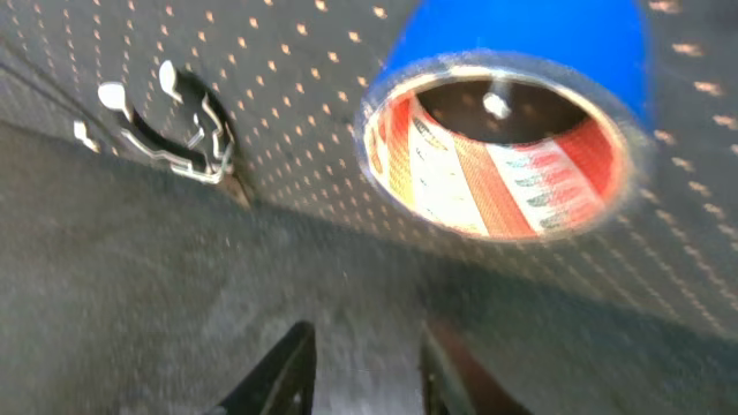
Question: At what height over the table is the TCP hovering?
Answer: 21.8 cm

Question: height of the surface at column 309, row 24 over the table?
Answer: 21.0 cm

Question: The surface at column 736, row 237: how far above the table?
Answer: 12.3 cm

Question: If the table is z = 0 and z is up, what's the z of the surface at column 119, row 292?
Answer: 0.0 cm

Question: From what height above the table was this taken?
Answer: 32.0 cm

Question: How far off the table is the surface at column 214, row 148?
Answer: 10.9 cm

